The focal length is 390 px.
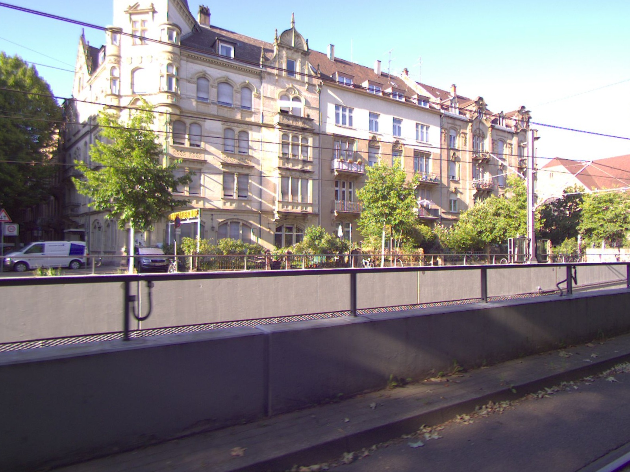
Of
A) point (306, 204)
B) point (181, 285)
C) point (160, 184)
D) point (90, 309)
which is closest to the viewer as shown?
point (90, 309)

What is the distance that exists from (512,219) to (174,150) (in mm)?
28792

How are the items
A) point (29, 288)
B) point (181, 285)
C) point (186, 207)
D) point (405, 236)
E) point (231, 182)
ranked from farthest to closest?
point (405, 236) → point (231, 182) → point (186, 207) → point (181, 285) → point (29, 288)

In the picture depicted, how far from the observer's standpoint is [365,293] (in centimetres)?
1384

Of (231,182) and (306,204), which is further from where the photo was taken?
(306,204)

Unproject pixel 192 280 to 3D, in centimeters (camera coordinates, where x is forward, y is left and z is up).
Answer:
(1056, 337, -118)

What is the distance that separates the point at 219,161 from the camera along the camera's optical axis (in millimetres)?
30258

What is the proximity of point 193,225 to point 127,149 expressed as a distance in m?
12.0

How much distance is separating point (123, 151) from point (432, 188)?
33.7m

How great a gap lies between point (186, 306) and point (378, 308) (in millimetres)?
6782

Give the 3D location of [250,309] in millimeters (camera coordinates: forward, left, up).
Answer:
(11419, 1917, -2099)

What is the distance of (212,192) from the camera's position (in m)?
30.1

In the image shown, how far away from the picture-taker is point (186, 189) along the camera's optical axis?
96.3 ft

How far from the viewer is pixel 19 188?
33.0 metres

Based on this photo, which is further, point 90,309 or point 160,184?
point 160,184

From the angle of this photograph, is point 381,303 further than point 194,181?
No

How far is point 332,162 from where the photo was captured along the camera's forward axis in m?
35.5

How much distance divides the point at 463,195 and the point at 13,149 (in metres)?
47.4

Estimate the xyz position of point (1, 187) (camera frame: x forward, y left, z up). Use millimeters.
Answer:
(36143, 29729, 4436)

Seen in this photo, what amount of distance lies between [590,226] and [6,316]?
166ft

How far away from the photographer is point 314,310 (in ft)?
41.6

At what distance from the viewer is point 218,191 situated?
30.3m

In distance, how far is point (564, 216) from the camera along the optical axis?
213 ft
